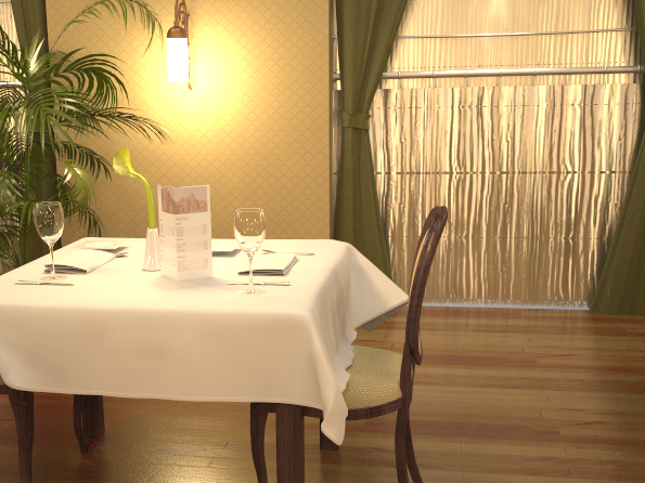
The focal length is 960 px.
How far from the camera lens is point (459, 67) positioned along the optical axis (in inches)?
219

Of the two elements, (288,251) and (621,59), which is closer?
(288,251)

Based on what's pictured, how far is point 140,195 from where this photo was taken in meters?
5.68

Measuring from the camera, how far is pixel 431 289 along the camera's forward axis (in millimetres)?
5738

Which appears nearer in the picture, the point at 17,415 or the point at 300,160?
the point at 17,415

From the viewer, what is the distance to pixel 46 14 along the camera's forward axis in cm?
562

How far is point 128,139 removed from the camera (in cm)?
563

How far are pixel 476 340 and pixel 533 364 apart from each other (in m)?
0.46

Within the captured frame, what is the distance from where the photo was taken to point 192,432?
12.0 ft

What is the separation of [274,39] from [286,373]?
10.9 ft

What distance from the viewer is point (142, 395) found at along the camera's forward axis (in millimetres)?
2493

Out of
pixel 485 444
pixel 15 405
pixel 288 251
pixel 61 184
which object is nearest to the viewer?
pixel 15 405

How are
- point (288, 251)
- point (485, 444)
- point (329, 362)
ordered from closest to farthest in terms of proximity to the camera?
point (329, 362)
point (288, 251)
point (485, 444)

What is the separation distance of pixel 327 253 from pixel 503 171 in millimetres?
2612

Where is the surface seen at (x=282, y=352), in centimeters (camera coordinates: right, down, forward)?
(-10, 28, 244)

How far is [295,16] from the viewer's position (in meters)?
5.40

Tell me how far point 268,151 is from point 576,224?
1.79 meters

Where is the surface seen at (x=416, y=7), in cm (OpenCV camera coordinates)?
(52, -131, 555)

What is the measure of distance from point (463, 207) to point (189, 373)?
3.42 metres

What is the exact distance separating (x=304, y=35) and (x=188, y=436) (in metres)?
2.65

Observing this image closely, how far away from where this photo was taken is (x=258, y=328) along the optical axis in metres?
2.43

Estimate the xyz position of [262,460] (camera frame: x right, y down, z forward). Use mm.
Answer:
(-173, 641, 2774)

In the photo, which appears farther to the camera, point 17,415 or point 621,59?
point 621,59
